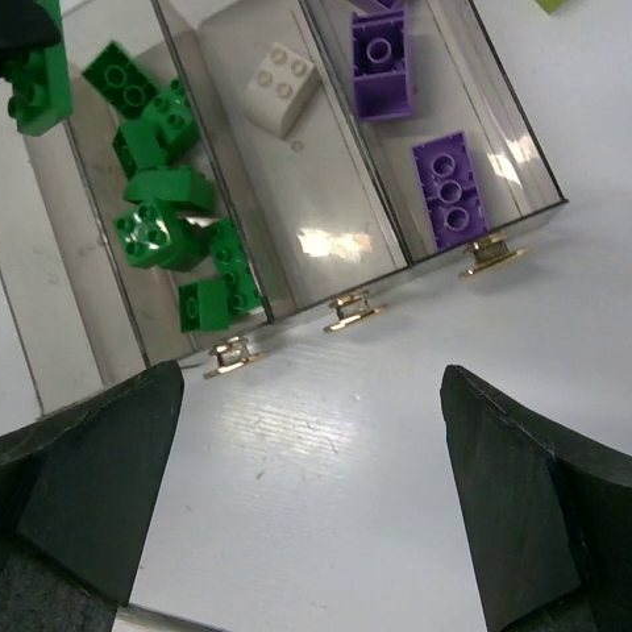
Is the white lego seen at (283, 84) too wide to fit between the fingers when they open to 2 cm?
yep

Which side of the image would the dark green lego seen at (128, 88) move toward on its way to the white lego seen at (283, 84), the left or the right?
right

